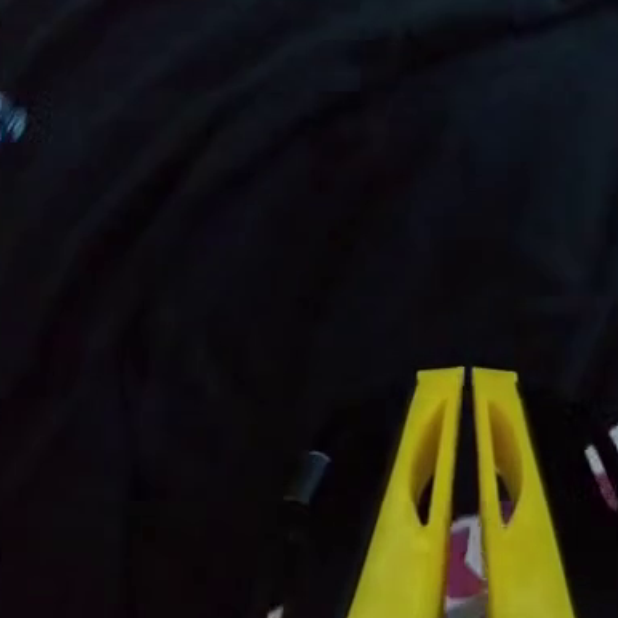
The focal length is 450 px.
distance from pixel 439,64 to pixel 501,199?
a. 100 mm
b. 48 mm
a. 100 mm
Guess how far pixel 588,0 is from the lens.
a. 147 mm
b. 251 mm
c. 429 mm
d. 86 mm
b. 251 mm
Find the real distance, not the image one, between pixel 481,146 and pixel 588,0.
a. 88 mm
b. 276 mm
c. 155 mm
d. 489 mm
c. 155 mm
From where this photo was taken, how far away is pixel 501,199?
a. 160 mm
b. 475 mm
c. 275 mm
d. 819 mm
c. 275 mm
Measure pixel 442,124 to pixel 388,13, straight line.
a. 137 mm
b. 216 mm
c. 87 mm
c. 87 mm
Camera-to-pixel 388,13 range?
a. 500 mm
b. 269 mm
b. 269 mm
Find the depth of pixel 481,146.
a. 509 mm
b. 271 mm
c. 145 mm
b. 271 mm
